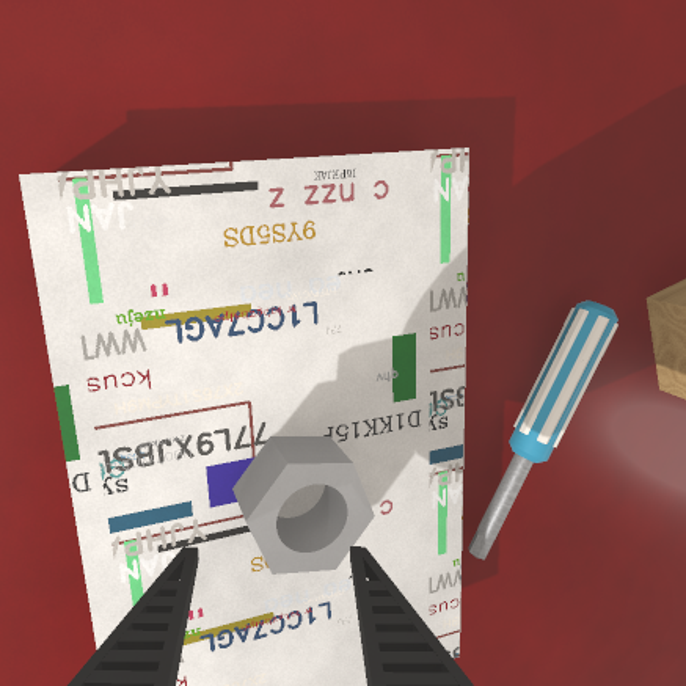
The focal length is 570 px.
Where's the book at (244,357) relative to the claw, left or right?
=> Left, I think.
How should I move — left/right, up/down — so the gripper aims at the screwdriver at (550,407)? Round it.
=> 12 cm right and 0 cm up.
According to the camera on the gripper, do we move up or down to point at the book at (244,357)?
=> That's a move up.
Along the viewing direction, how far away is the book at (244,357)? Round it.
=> Roughly 19 cm from the viewpoint.
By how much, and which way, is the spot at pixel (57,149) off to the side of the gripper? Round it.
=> Around 7 cm left.
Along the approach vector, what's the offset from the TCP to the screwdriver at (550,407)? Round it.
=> 9 cm in the pointing direction.
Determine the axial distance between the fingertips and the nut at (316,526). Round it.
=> Something like 3 cm.
